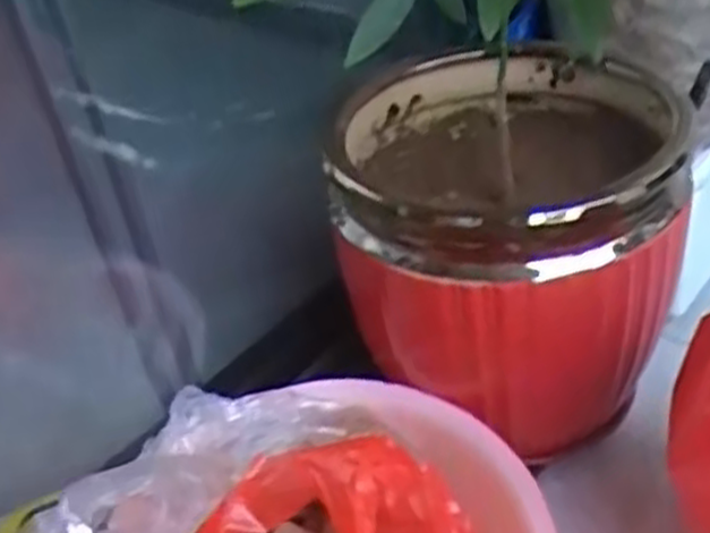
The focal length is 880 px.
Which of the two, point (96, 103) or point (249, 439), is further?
point (96, 103)

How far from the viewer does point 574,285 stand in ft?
2.213

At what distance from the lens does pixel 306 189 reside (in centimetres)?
107.3

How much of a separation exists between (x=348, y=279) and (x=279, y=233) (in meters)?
0.379

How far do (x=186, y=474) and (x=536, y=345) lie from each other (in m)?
0.292

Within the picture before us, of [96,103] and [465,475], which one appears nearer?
[465,475]

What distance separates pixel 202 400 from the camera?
0.794 metres

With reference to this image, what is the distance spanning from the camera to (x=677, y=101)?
72.9cm

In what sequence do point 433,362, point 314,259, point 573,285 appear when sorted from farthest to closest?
point 314,259
point 433,362
point 573,285

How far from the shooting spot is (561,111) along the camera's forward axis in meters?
0.906

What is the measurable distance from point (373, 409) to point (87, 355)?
1.088 ft

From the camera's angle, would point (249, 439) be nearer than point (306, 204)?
Yes

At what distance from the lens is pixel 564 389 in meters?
0.768

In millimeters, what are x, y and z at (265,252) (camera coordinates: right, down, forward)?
(-120, -19, 1198)

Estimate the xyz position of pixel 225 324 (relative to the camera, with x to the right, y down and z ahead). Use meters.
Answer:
(-0.193, 0.087, 1.330)

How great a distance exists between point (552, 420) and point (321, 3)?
0.445 metres

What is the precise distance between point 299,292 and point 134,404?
0.394 metres

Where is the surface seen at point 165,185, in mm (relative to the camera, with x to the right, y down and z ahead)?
(-210, -90, 992)

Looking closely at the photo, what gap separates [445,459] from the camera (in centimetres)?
75.0

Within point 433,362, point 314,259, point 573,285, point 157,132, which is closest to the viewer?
point 573,285

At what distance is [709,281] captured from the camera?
1.042 meters

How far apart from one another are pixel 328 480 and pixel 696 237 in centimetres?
56.7

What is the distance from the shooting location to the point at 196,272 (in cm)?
120.4
